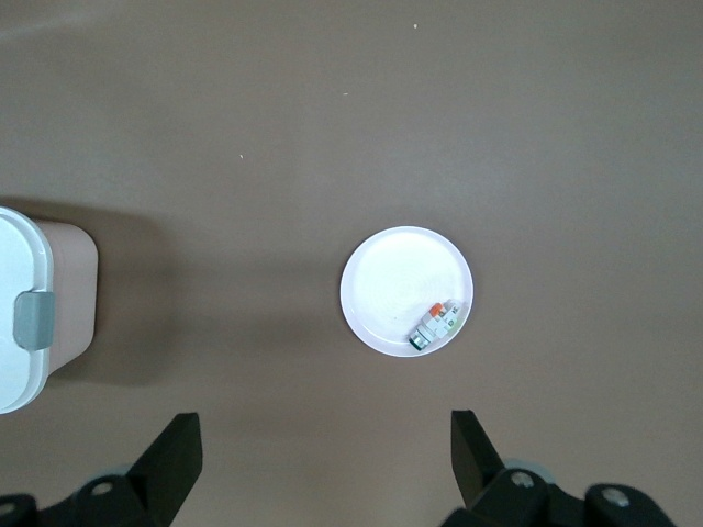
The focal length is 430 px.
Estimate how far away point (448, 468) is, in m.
0.638
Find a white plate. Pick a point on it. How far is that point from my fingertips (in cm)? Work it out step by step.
Where the fingertips would meet: at (325, 419), depth ≈ 16.4 cm
White plate: at (406, 269), depth ≈ 60.3 cm
Forward = object depth - fingertip depth = 60.3 - 16.4 = 43.9 cm
Right of the fingertips ≈ 8.6 cm
Down from the fingertips ≈ -5.4 cm
Straight-line distance = √(forward² + right² + down²) = √(43.9² + 8.6² + (-5.4)²) = 45.1 cm
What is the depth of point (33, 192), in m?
0.604
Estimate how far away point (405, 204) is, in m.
0.596
